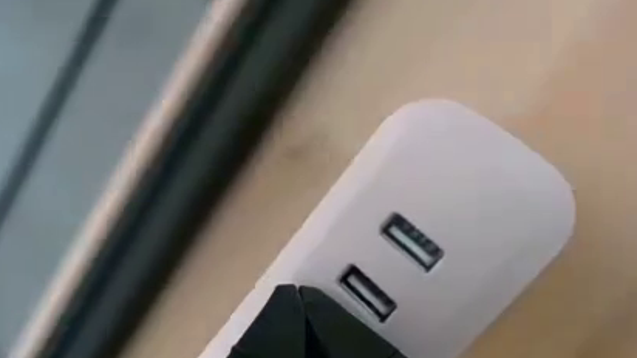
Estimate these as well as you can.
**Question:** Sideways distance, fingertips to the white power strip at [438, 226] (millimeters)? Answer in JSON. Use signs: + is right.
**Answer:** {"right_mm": 24}

